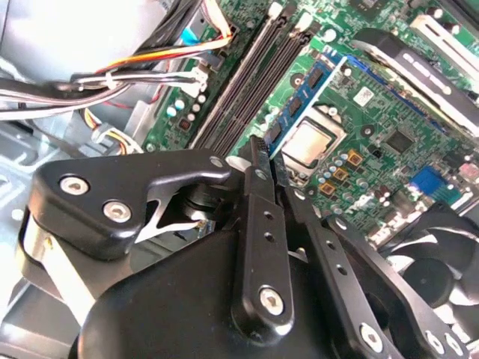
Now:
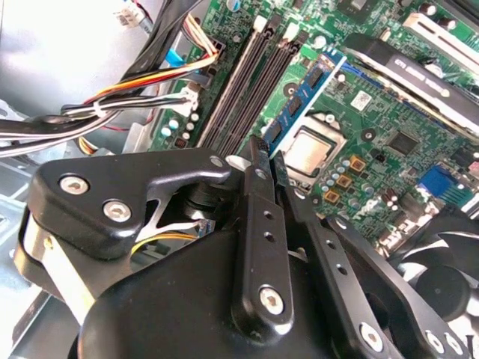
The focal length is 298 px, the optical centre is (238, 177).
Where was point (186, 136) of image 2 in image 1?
[191, 117]
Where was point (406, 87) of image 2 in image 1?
[411, 82]
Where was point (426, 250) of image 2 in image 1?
[414, 244]
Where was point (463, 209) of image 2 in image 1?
[452, 207]
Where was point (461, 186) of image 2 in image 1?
[450, 186]
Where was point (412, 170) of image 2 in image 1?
[406, 168]
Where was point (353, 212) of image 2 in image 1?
[346, 205]
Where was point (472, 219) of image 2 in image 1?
[460, 216]
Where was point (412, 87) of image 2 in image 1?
[417, 82]
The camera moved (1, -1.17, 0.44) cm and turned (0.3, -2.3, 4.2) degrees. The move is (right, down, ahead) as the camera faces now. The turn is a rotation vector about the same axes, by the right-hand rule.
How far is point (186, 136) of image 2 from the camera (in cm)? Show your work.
Match in image 1: (191, 117)
Lens distortion: small
Corrected for the turn = (191, 117) rotated by (-0.3, 2.3, -4.2) degrees = (199, 122)
Parallax in y = 122 - 136 = -14 px
Pixels from centre = 122 - 177 = -55 px
Depth = (focal length * move down - pixels from centre * move ahead) / parallax = (298 * (-1.17) - (-55) * 0.44) / (-14) = (-348.66 - (-24.2)) / (-14) = -324.46 / (-14) = 23.2 cm
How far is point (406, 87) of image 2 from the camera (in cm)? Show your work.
Match in image 1: (411, 82)
Lens distortion: small
Corrected for the turn = (411, 82) rotated by (-0.3, 2.3, -4.2) degrees = (419, 68)
Parallax in y = 68 - 87 = -19 px
Pixels from centre = 68 - 177 = -109 px
Depth = (focal length * move down - pixels from centre * move ahead) / parallax = (298 * (-1.17) - (-109) * 0.44) / (-19) = (-348.66 - (-47.96)) / (-19) = -300.7 / (-19) = 15.8 cm
